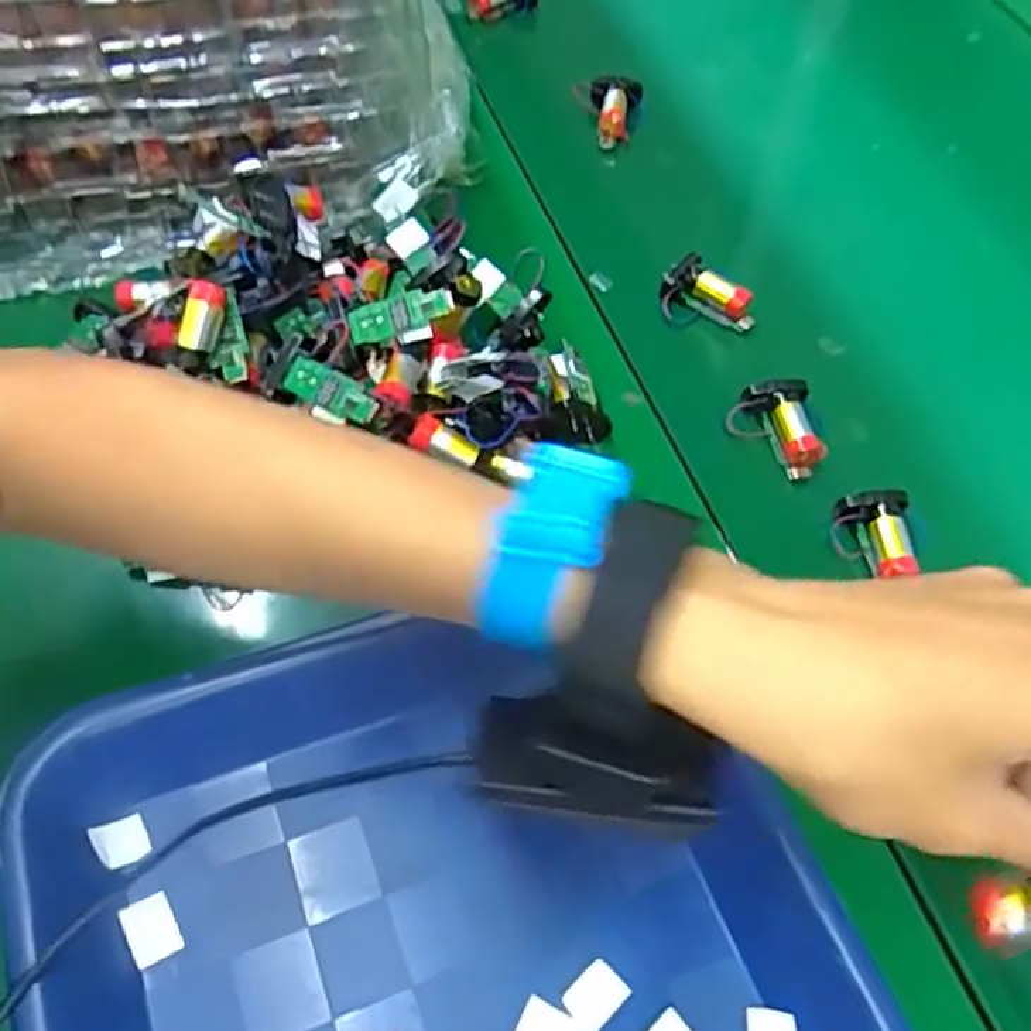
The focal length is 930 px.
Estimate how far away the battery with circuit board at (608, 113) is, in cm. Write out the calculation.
Edge pixels: (608, 75), (608, 152)
Physical span ~ 4.9 cm
Span in pixels = 152 - 75 = 77 px
Distance from the camera = focal length * physical span / span in pixels = 930 * 4.9 / 77 = 59.2 cm
